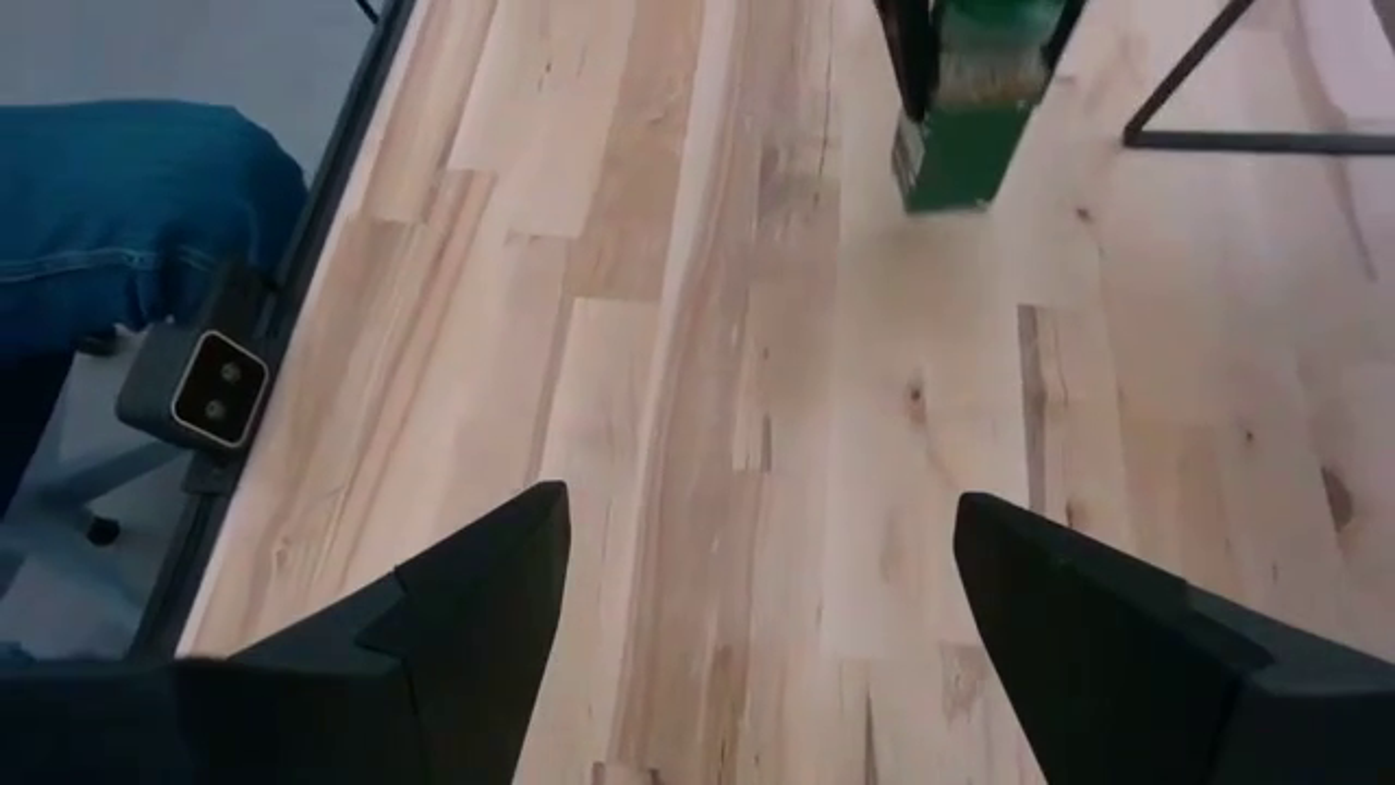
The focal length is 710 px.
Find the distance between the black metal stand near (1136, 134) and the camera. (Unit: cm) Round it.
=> about 38 cm
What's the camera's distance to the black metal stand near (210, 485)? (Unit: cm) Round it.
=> about 33 cm
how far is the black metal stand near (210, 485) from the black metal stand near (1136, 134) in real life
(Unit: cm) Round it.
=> about 50 cm
